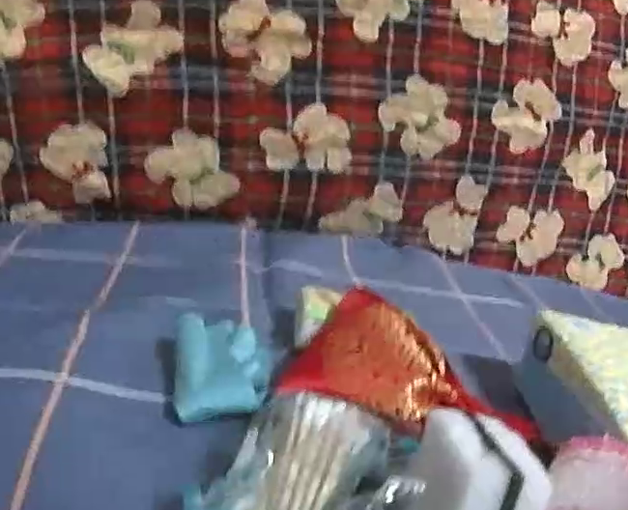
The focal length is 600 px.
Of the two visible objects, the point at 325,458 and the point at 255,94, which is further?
the point at 255,94

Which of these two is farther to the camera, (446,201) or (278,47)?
(446,201)

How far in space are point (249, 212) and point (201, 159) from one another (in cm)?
6.3

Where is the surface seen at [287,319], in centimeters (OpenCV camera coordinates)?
(-1.6, 3.9, 35.5)

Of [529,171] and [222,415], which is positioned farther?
[529,171]

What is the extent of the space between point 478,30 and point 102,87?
1.042 ft

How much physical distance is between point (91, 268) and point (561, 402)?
0.311 m

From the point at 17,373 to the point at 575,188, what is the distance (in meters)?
0.534

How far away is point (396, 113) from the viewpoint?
1.635ft

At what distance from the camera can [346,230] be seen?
539 mm

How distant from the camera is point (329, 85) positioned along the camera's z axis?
47.9 cm

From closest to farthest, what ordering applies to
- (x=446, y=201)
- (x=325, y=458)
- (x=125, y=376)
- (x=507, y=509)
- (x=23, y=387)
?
(x=507, y=509), (x=325, y=458), (x=23, y=387), (x=125, y=376), (x=446, y=201)

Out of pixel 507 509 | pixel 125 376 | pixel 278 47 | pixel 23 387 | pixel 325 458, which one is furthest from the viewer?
pixel 278 47

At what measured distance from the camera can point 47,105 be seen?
17.24 inches

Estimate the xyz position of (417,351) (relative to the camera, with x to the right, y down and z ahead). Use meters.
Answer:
(0.049, 0.042, 0.273)

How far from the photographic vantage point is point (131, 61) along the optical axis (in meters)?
0.440

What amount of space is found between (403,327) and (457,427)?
11.7 centimetres

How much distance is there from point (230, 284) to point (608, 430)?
24.9 cm

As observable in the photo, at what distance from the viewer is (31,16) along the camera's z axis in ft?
1.339

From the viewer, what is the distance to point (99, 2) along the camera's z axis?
41.6cm

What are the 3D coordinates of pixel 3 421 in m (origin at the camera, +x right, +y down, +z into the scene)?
(-0.129, 0.067, 0.215)

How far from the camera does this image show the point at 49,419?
0.223 metres

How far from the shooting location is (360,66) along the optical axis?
0.477m
